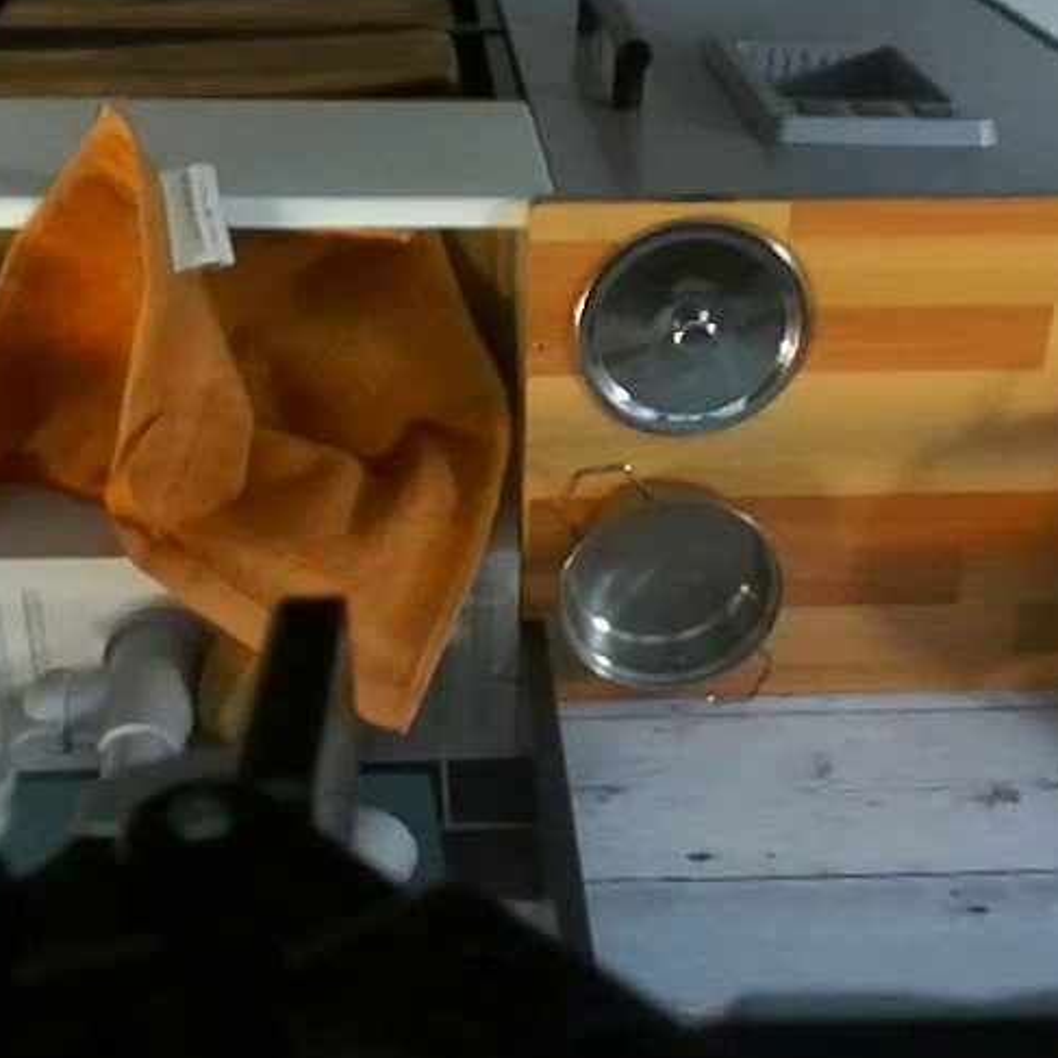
- With the pot seen at <672, 572> as the fixed target, is the towel seen at <257, 398> moved down or up in the image?
- down
- Quick one: the pot seen at <672, 572> narrower than 0.14 metres?
- yes
- Is the lid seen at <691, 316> narrow enough to fit in the gripper, which opens to 0.04 metres?
- no
- The lid is fixed in place; which horizontal direction should the towel seen at <257, 398> be shifted to reach it?
- right
- Left or right: which way does the pot seen at <672, 572> travel to reach the towel seen at <257, 398> in this shot?
- left
- Which way does the lid have to go in the picture to reach the pot seen at <672, 572>? Up or down?
- down
